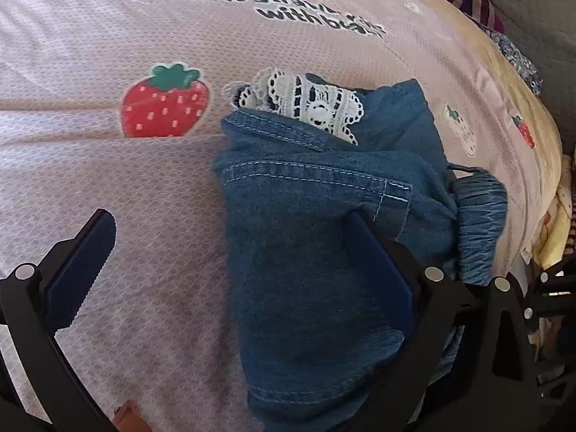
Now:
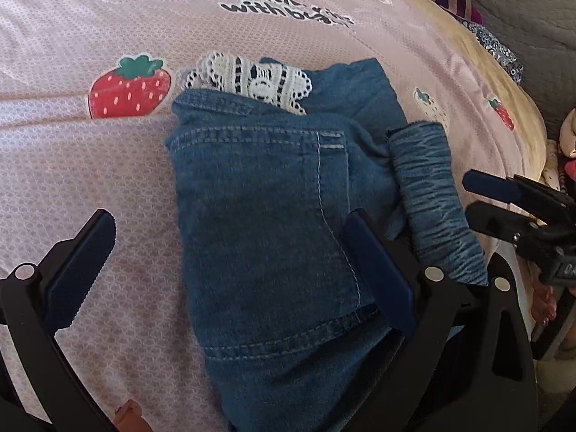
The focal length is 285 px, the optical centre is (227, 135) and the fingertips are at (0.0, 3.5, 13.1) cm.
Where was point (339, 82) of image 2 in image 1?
[385, 106]
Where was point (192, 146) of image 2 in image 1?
[248, 179]
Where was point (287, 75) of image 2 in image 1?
[342, 99]
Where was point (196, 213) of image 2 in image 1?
[250, 256]
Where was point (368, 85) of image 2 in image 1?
[410, 109]
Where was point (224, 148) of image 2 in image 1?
[284, 186]
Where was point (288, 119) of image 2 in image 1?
[358, 159]
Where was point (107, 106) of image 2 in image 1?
[140, 121]
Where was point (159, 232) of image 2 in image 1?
[200, 263]
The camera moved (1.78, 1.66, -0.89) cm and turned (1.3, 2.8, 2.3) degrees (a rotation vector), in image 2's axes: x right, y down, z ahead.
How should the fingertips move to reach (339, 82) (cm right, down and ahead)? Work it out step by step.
In image 1: (385, 106)
Lens distortion: too large to triangulate
Depth by eye ≈ 17.6 cm
Right of the camera ≈ 7.4 cm
Down from the camera ≈ -3.6 cm
From the fingertips = (right, down, depth) − fingertips = (7.4, -3.6, 17.6) − (0.0, 3.5, 13.1) = (7.4, -7.1, 4.5) cm
Between the fingers? no
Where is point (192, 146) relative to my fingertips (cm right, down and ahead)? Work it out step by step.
In image 1: (248, 179)
Lens distortion: small
Corrected for the turn = (248, 179) rotated by (-1.3, -2.8, -2.3) degrees = (236, 185)
Shift in x = 236 − 192 = 44 px
Pixels from centre = 236 − 227 = 9 px
Depth = (focal length × move right − pixels from centre × move ahead) ÷ shift = (285 × 1.78 − 9 × (-0.89)) ÷ 44 = (507.3 − (-8.01)) ÷ 44 = 515.31 ÷ 44 = 11.7 cm
Right of the camera = (x − centre x) × depth ÷ focal length = (192 − 227) × 11.7 ÷ 285 = -1.4 cm
Down from the camera = (y − centre y) × depth ÷ focal length = (146 − 135) × 11.7 ÷ 285 = 0.5 cm
From the fingertips = (right, down, depth) − fingertips = (-1.4, 0.5, 11.7) − (0.0, 3.5, 13.1) = (-1.4, -3.0, -1.4) cm
Between the fingers? no
